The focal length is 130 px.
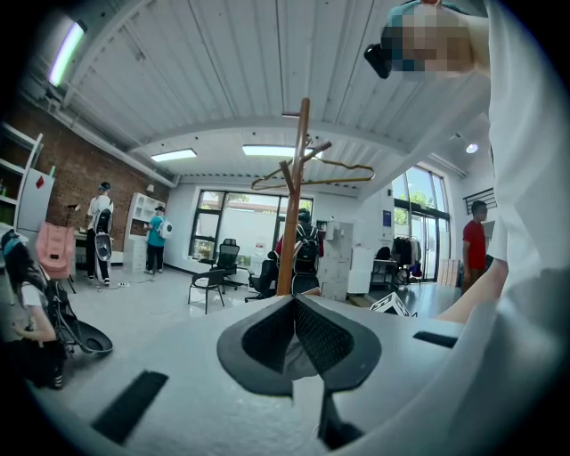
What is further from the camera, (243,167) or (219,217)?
(219,217)

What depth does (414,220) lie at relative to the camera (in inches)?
142.83

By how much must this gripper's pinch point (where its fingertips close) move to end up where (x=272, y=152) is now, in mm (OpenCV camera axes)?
(-249, -1192, 1749)

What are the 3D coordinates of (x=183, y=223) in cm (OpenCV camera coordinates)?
(-312.2, -16.1, 341.4)

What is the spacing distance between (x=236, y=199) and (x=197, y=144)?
6.056 feet

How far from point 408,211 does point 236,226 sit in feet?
17.91

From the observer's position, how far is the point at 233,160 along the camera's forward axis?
276.1cm

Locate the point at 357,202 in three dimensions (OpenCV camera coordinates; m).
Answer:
(1.887, -0.715, 3.450)

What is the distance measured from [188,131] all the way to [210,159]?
114.7cm

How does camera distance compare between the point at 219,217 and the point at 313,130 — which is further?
the point at 219,217

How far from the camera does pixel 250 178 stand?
3459 mm

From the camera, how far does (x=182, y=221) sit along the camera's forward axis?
3418mm

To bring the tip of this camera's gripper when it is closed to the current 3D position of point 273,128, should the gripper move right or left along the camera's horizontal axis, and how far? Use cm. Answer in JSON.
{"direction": "left", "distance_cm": 21.3}

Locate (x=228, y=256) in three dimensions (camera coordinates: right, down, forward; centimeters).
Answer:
(-143.9, 65.7, 301.0)

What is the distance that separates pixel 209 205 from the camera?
376.3 centimetres

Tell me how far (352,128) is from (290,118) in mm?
872

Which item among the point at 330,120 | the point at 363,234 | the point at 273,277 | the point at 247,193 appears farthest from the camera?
the point at 247,193

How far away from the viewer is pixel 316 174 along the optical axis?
301.2 centimetres

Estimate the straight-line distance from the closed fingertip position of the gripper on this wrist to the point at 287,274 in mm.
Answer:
217

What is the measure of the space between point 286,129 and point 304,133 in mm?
1588

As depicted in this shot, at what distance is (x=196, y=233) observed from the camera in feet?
11.89

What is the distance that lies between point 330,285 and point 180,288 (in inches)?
122.52

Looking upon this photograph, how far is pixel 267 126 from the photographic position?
5.086 feet

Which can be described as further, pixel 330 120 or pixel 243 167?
pixel 243 167

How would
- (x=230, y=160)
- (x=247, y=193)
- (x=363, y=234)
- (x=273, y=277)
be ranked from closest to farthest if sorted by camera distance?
(x=273, y=277) < (x=230, y=160) < (x=363, y=234) < (x=247, y=193)

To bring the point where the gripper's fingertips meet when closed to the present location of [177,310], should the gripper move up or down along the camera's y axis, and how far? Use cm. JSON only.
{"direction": "down", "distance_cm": 111.6}

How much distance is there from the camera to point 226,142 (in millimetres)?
2156
